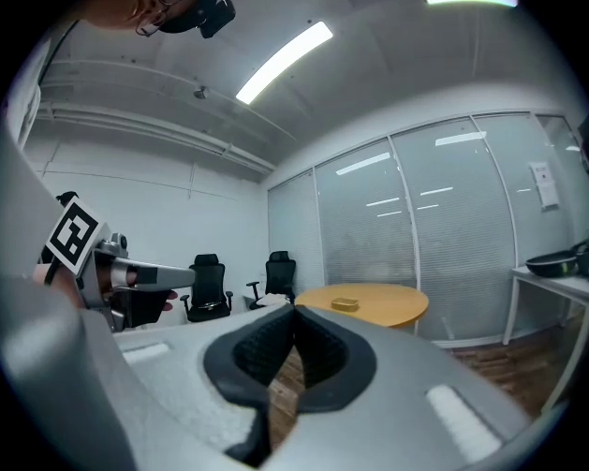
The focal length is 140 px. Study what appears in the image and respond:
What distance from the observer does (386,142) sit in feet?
4.412

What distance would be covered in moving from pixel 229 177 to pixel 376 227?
2.610m

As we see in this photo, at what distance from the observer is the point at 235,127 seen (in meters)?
2.307

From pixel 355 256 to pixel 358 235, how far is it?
24.6 centimetres

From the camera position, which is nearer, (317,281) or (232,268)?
(317,281)

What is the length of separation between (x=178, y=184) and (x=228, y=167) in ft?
3.353

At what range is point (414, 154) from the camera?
1140 mm

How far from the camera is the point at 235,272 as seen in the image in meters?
2.290

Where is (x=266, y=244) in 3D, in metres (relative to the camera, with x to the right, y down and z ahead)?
(-0.537, 0.179, 2.661)

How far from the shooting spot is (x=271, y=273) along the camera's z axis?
218.5cm

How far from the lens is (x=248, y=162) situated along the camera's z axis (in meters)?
2.340

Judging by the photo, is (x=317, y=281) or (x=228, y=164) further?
(x=228, y=164)

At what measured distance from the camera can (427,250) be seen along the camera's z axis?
1068 millimetres

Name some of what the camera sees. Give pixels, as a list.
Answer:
- container (346, 303)

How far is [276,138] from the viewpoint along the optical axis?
8.933 ft

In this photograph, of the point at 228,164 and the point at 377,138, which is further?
the point at 228,164

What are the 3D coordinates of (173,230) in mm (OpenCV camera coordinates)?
(-1751, -65, 1685)

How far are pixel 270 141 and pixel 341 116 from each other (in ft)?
4.870
